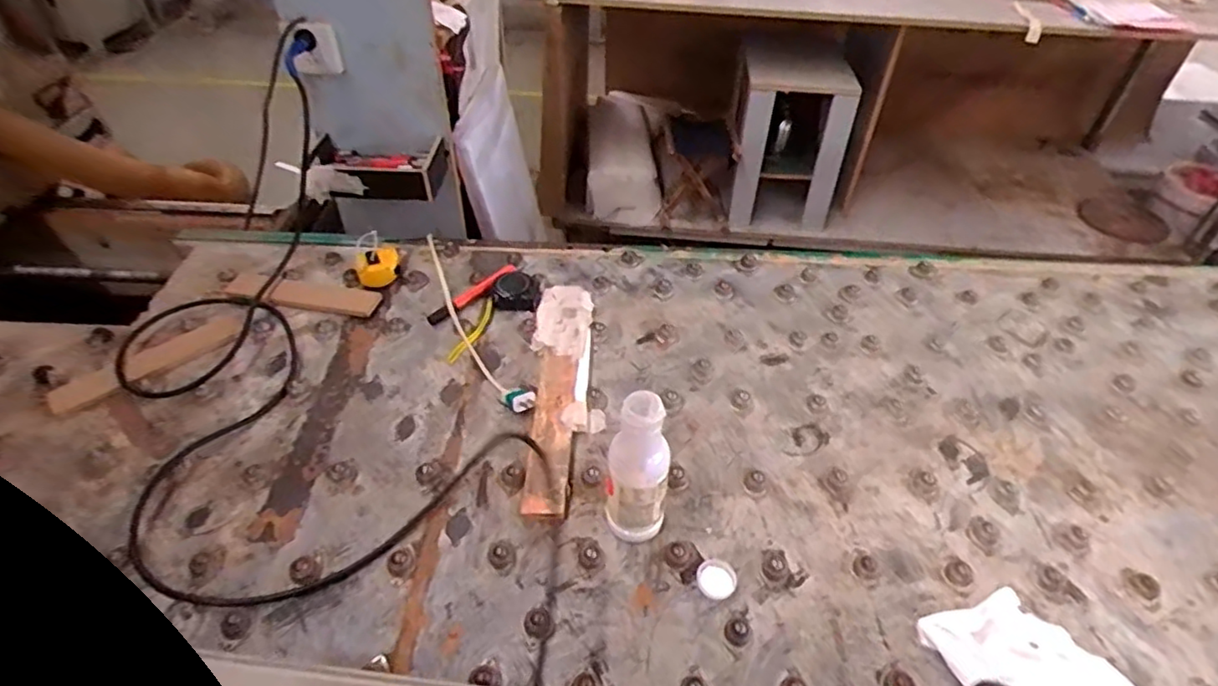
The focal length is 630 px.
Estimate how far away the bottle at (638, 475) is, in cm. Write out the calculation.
Edge pixels: (642, 390), (636, 542)
Actual size ≈ 15.1 cm
Size in the image = √((642 - 636)² + (542 - 390)²) = 152 px
Distance from the camera = focal length × actual size / size in the image = 630 × 15.1 / 152 = 62.6 cm
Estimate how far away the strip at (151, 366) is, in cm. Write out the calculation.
Edge pixels: (48, 406), (241, 323)
Actual size ≈ 28.1 cm
Size in the image = √((241 - 48)² + (406 - 323)²) = 210 px
Distance from the camera = focal length × actual size / size in the image = 630 × 28.1 / 210 = 84.3 cm
